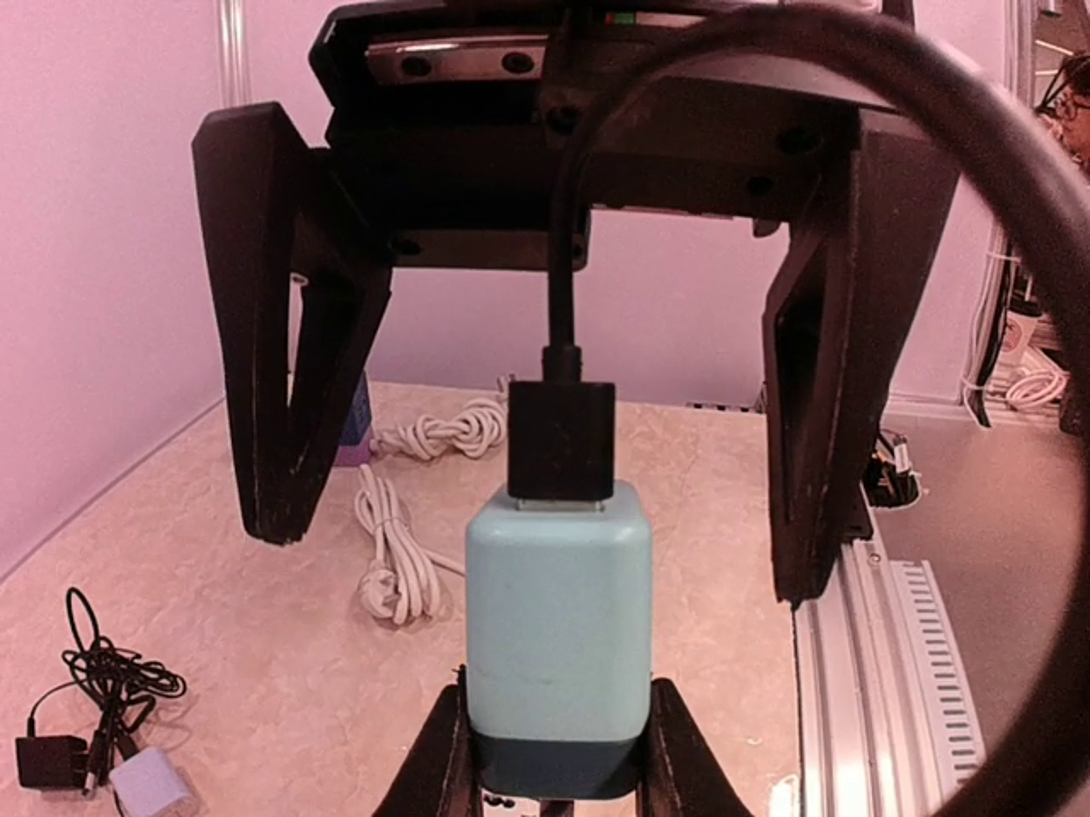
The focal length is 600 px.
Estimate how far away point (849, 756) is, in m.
0.29
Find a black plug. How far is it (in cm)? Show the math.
Pixel: (561, 443)
Opposite edges: (561, 380), (561, 499)
Apparent size = 499 - 380 = 119 px
True size: about 1.6 cm
Distance from the camera = focal length * true size / apparent size = 600 * 1.6 / 119 = 8.1 cm
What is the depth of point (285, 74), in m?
0.70
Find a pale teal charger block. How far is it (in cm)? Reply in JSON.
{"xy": [559, 627], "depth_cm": 7.4}
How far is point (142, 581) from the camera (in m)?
0.43
